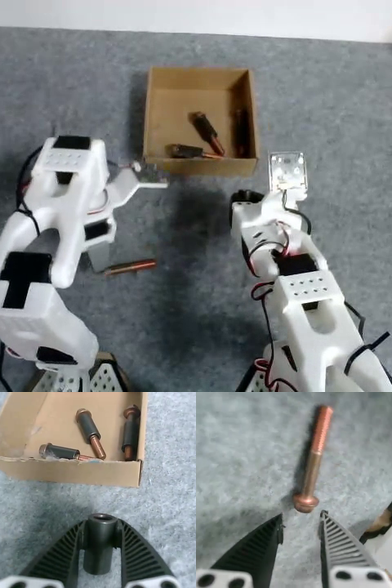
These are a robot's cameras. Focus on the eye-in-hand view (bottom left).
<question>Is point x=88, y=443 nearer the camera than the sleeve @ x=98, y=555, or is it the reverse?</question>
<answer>The sleeve @ x=98, y=555</answer>
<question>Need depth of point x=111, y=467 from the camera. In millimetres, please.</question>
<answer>166 mm</answer>
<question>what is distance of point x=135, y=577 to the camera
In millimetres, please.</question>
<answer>80 mm</answer>
